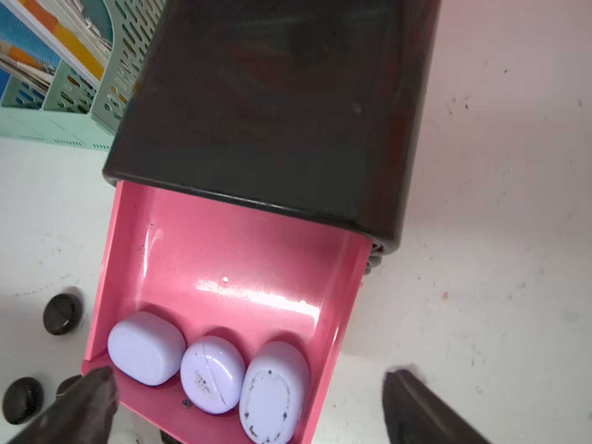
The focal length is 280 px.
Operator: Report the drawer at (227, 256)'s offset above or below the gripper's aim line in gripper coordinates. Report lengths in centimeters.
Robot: down 3.0 cm
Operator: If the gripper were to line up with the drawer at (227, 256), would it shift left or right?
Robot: left
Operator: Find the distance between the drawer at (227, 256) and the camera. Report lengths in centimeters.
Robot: 21.7 cm
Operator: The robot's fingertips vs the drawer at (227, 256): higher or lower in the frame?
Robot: lower
